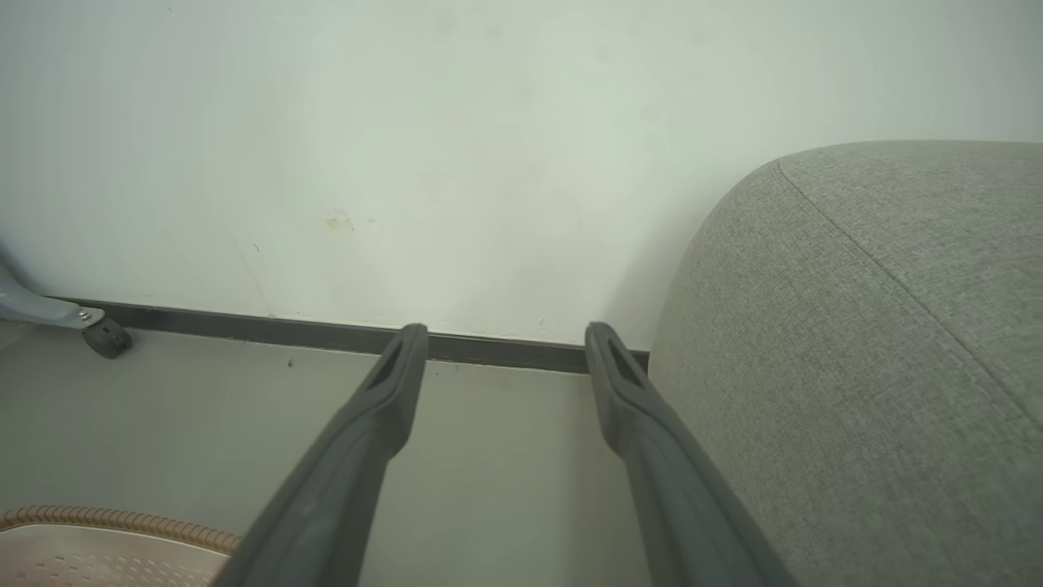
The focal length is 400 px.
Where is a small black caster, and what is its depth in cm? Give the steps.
Location: (107, 336)
Endpoints: (97, 323), (119, 355)
Size in the image = √((119 − 97)² + (355 − 323)²) = 39 px
True size ≈ 5.4 cm
Depth = focal length × true size / size in the image = 400 × 5.4 / 39 = 55.4 cm
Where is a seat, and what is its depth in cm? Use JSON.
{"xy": [855, 366], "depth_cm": 14.4}
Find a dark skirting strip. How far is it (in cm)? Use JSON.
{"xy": [245, 327], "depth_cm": 57.0}
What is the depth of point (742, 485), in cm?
19.0
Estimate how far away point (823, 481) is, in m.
0.141
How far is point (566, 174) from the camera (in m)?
0.361
